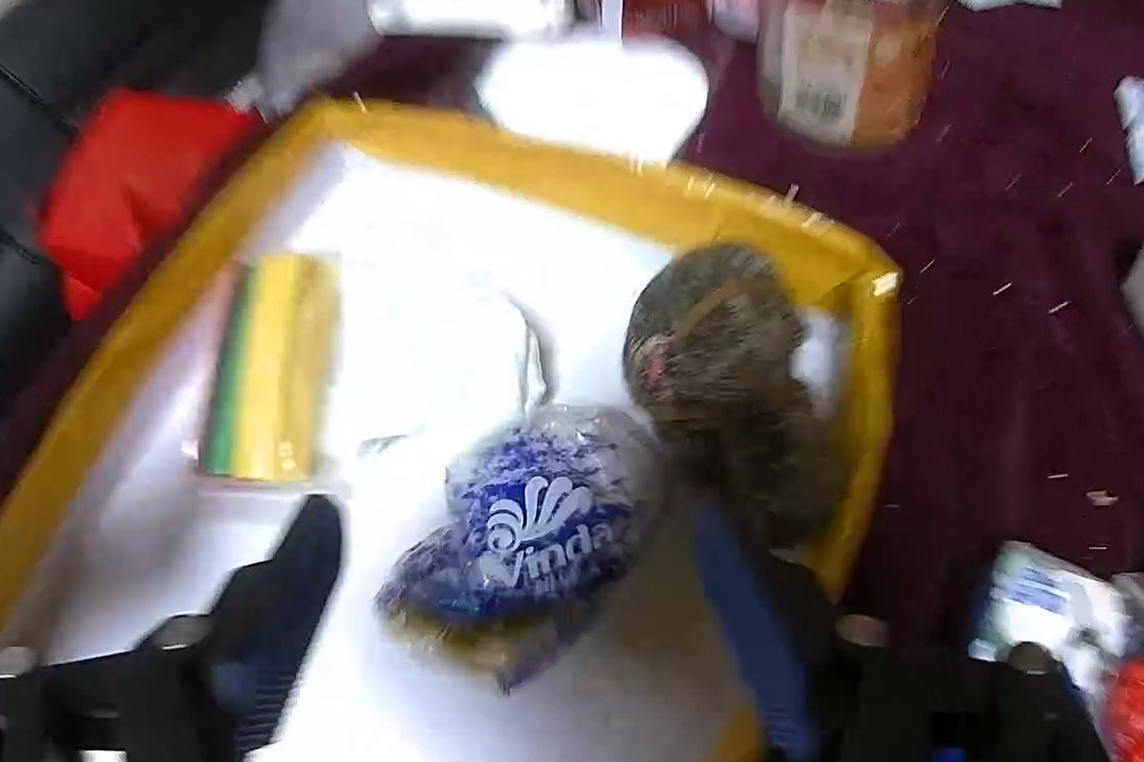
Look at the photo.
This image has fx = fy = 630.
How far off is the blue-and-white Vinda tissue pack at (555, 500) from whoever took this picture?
Approx. 15.2 cm.
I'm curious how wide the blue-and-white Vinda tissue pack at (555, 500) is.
Approx. 5.3 cm.
